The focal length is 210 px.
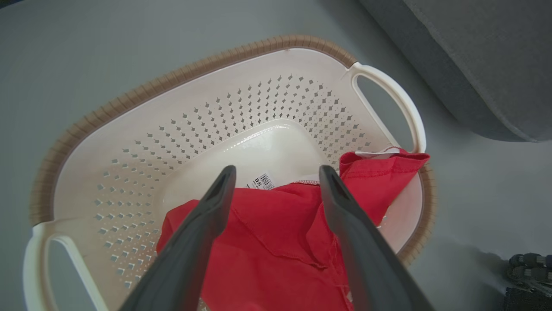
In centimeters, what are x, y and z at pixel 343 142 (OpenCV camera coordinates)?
(8.7, -3.0, 27.5)

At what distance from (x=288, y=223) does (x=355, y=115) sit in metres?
0.15

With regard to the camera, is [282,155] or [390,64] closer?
[282,155]

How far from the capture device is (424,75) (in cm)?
35.9

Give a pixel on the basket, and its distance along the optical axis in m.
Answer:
(216,112), 0.236 m

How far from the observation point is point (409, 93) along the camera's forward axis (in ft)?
1.30

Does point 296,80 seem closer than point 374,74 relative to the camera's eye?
No

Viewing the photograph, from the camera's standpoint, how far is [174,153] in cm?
25.3

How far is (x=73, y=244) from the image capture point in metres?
0.14

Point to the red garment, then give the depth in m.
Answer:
(276, 233), 0.239 m

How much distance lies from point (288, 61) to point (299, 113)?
90mm

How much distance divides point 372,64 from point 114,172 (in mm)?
443

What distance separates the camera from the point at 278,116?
32.1cm

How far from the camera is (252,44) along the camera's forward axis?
0.631 feet

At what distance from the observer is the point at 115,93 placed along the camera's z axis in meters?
0.30

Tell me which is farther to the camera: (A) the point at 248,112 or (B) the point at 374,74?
(A) the point at 248,112

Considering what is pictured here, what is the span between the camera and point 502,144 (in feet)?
1.41

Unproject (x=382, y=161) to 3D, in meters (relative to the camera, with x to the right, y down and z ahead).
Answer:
(0.101, -0.003, 0.201)

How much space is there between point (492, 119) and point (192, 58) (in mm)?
471
